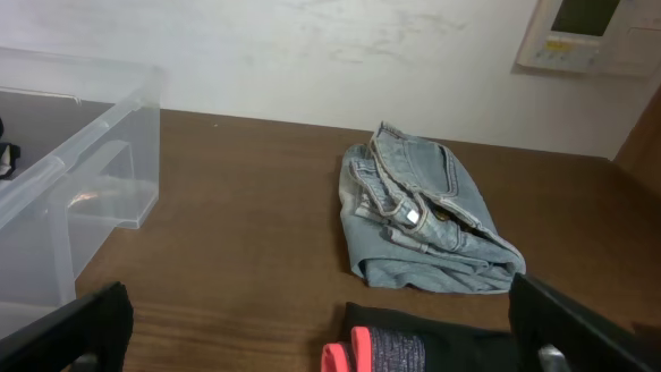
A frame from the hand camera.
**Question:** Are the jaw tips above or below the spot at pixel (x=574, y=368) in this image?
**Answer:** The jaw tips appear above the spot at pixel (x=574, y=368) in the image.

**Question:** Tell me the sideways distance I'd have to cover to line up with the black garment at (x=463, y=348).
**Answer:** To be in line with the black garment at (x=463, y=348), the fingertips should slide 4.1 in to the right.

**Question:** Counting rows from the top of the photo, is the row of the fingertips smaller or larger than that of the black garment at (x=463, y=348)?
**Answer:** The row number is smaller for the fingertips.

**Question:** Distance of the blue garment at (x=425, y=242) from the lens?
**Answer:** The camera sees the blue garment at (x=425, y=242) at a depth of 12.6 in.

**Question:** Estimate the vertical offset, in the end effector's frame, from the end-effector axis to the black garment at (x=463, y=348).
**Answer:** In the end effector frame, the vertical misalignment between the approach axis and the black garment at (x=463, y=348) is 5.5 in down.

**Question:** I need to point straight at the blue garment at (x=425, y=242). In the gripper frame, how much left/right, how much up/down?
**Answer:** To line the gripper up with the blue garment at (x=425, y=242) in its own frame, it should move 4.1 in to the right and 4.8 in down.

